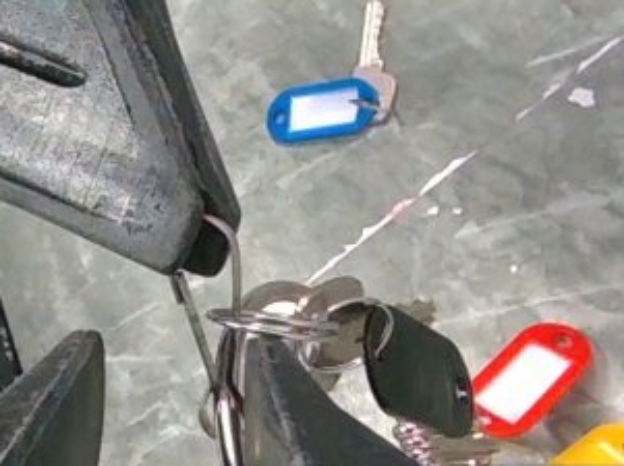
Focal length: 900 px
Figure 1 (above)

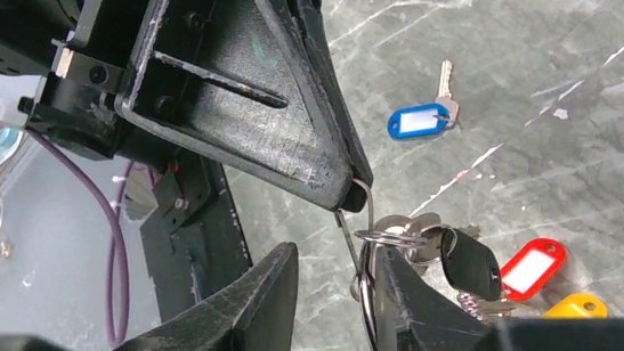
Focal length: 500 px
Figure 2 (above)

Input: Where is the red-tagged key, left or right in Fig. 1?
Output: Right
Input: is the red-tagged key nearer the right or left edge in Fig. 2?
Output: Right
